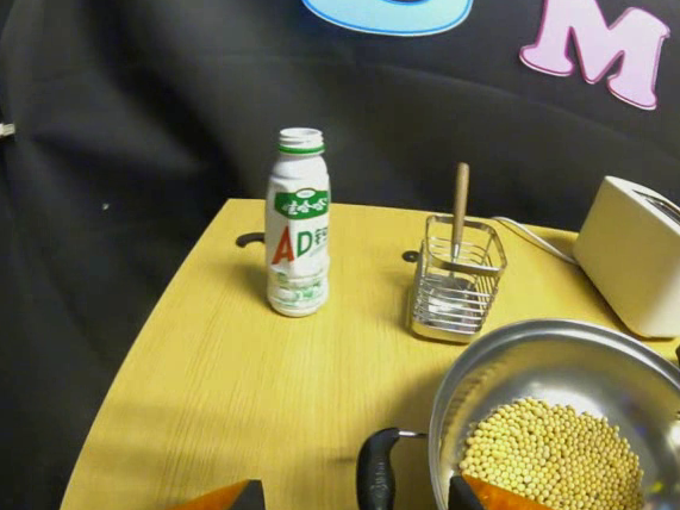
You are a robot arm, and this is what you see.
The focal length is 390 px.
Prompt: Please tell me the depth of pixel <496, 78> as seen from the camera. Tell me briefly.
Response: Roughly 22.1 in.

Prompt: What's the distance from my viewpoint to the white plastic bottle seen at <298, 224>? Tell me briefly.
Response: Roughly 12.9 in from the viewpoint.

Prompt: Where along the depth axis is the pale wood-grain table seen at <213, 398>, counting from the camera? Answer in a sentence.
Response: The depth is 10.9 in.

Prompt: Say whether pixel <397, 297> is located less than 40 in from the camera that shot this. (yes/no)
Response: yes

